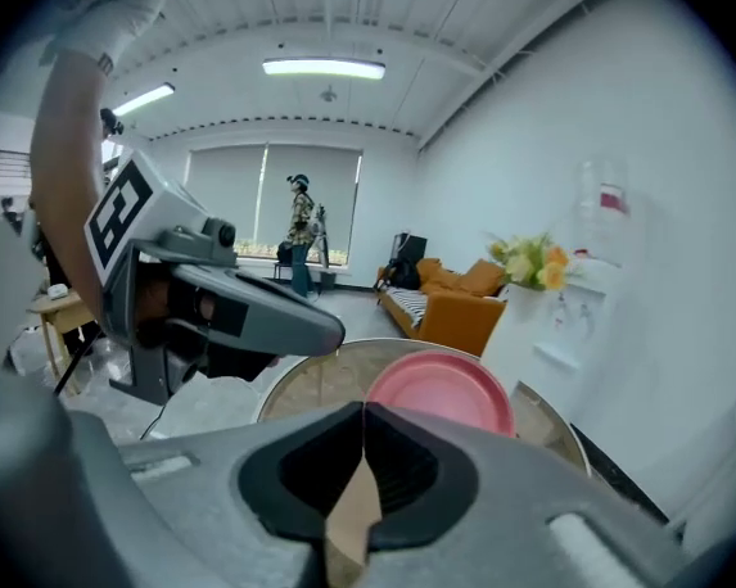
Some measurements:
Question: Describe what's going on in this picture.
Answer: A gripper's black jaws are in the foreground, beside a round table with a pink plate on it, while a person's arm holds another grey gripper device with a black-and-white marker on the left. Behind them is a white-walled room with an orange sofa, a water dispenser with flowers by it, and a person standing near a large window with its shades down.

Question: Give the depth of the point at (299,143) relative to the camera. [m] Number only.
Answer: 2.91

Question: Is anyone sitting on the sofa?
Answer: No, nobody is sitting on the sofa.

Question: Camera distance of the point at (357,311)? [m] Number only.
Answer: 2.47

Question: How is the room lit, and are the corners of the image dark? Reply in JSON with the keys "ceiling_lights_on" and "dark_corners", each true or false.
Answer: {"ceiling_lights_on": true, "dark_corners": true}

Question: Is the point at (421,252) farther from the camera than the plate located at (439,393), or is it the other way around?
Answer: point at (421,252)

